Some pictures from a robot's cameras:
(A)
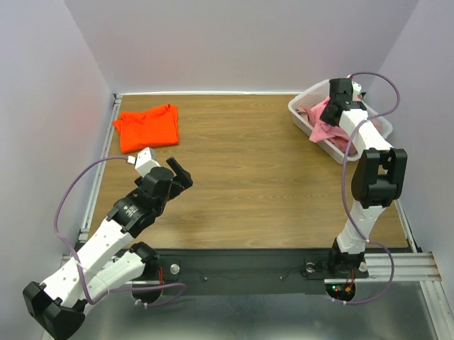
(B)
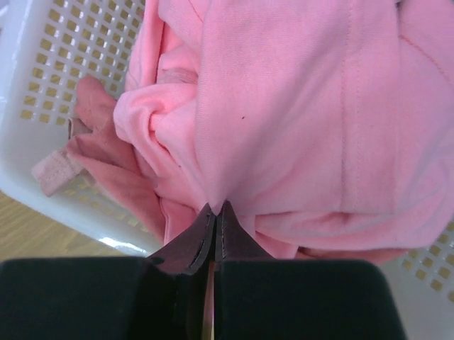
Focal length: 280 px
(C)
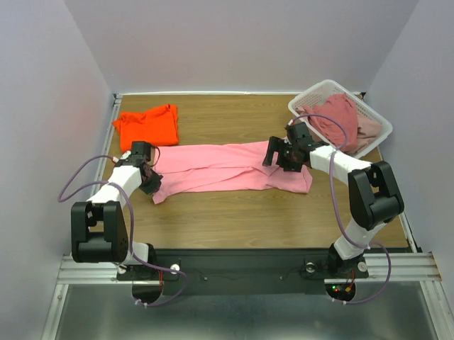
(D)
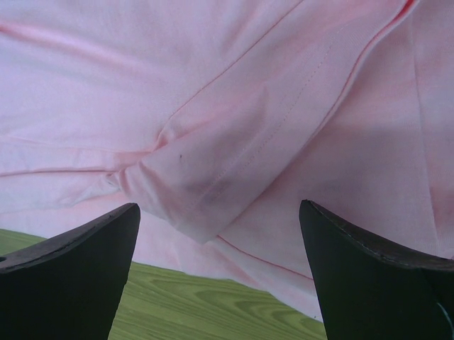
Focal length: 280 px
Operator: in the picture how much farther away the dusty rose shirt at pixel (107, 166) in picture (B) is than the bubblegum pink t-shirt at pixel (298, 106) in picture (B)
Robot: Approximately 3.9 cm.
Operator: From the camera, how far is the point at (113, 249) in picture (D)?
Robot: Approximately 11.5 cm.
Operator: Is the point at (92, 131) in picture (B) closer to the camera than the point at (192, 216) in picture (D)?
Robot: No.
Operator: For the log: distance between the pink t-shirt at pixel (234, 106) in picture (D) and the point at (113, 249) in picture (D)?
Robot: Approximately 9.7 cm.
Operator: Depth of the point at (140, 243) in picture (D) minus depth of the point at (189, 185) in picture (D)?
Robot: Approximately 5.8 cm.
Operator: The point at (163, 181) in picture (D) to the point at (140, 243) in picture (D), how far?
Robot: Approximately 8.1 cm.
